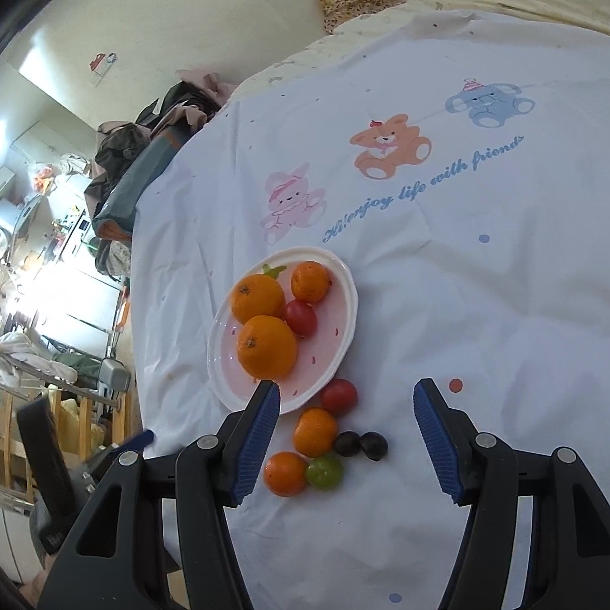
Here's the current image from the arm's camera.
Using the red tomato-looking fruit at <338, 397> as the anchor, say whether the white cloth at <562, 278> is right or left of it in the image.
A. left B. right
B
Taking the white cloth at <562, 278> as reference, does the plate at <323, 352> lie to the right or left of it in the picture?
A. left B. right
A
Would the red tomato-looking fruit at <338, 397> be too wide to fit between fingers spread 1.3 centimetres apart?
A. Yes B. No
A
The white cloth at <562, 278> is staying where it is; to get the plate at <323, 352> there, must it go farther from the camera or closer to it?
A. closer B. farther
A
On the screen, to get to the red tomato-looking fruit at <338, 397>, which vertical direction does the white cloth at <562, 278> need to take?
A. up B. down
B
